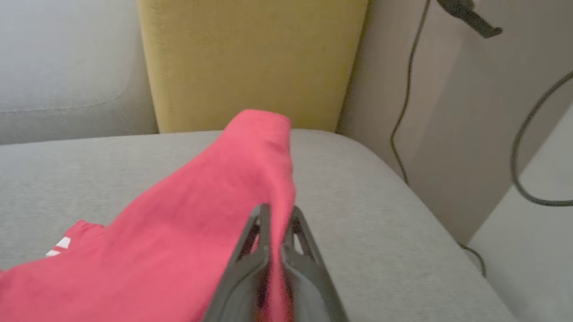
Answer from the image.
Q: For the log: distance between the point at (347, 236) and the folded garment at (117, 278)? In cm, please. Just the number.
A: 17.7
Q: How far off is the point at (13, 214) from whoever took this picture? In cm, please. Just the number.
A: 23.7
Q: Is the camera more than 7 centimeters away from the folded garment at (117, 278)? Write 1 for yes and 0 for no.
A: 1
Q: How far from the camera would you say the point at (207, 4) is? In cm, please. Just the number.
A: 39.9
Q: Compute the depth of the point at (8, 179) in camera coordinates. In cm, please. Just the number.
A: 27.0
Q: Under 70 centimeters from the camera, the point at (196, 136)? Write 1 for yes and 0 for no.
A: 1
